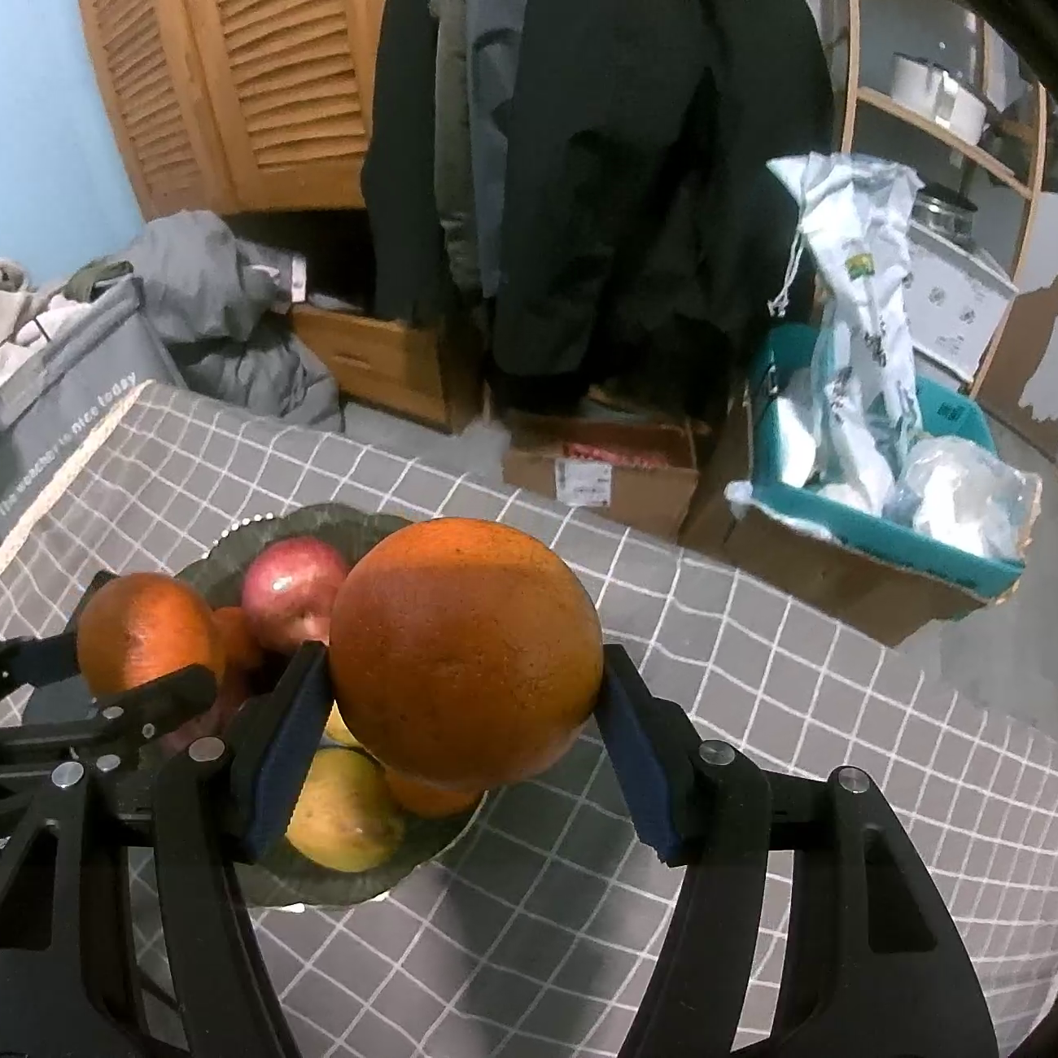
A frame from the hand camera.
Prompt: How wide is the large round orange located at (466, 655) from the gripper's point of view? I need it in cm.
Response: The width across the large round orange located at (466, 655) works out to 5.8 cm.

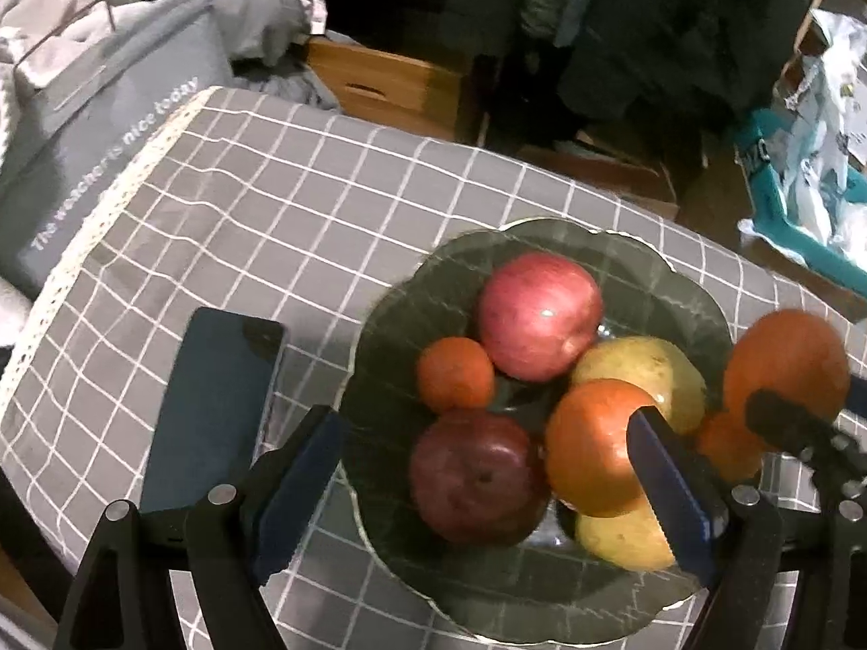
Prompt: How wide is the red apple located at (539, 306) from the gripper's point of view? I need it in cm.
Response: The width across the red apple located at (539, 306) works out to 6.9 cm.

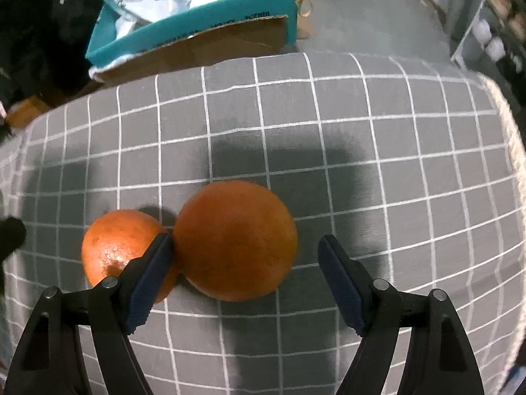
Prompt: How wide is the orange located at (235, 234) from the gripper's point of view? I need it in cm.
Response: The width across the orange located at (235, 234) works out to 6.0 cm.

